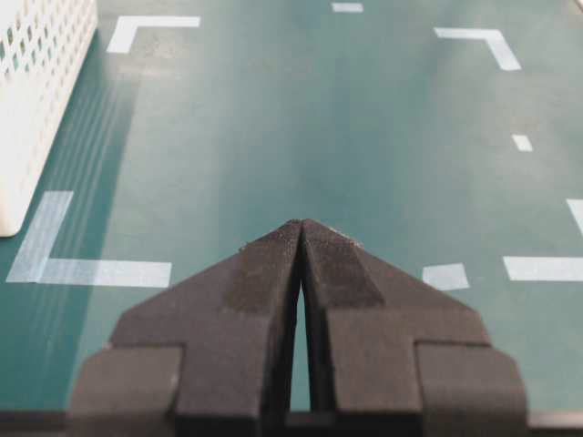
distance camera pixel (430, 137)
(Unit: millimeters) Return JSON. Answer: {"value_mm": 451}
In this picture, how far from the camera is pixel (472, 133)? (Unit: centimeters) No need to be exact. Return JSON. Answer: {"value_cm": 46}
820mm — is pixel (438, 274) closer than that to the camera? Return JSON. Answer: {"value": true}
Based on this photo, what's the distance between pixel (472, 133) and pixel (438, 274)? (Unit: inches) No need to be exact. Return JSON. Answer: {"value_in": 6}
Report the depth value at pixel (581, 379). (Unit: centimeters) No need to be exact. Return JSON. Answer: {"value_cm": 30}
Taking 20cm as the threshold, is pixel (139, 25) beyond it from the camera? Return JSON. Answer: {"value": true}
